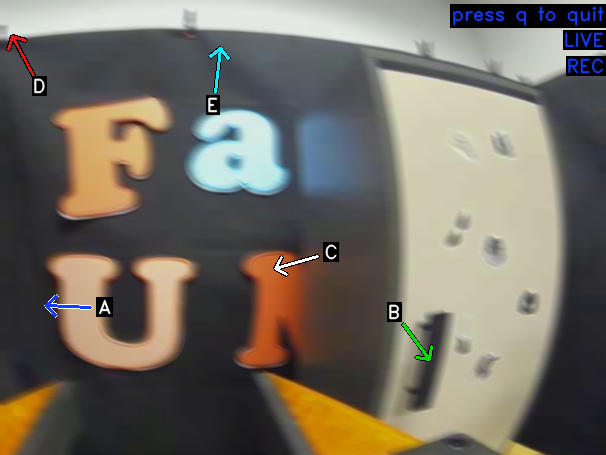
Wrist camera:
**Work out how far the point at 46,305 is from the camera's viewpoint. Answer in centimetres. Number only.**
72.4

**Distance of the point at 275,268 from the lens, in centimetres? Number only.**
88.0

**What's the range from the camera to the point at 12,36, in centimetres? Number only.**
73.9

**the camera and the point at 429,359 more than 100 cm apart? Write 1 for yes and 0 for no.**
0

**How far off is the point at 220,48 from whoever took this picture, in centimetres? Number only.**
93.0

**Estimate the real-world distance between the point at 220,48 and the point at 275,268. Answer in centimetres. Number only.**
69.9

